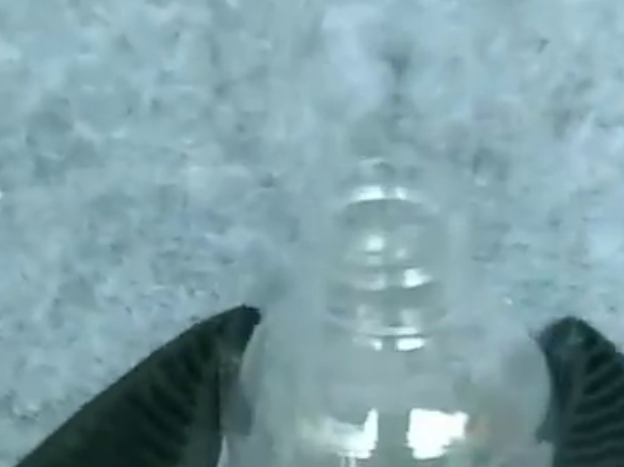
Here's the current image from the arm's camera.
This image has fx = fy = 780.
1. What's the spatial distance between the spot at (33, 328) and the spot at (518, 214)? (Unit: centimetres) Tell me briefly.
Around 7 cm.
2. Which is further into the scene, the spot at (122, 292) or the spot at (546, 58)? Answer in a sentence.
The spot at (122, 292) is farther.
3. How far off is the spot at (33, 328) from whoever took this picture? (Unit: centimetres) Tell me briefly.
Estimated at 12 cm.
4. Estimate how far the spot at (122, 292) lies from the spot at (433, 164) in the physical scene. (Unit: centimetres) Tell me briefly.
~5 cm
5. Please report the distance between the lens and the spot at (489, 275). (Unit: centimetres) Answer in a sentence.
It's roughly 11 cm from the lens.
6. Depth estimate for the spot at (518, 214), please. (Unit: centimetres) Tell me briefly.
Somewhere near 11 cm.
